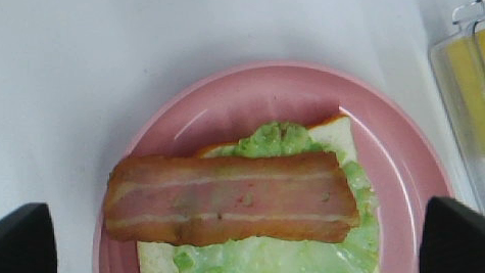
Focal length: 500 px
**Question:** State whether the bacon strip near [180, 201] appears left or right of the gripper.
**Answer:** left

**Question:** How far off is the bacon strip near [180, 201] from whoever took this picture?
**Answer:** around 25.7 cm

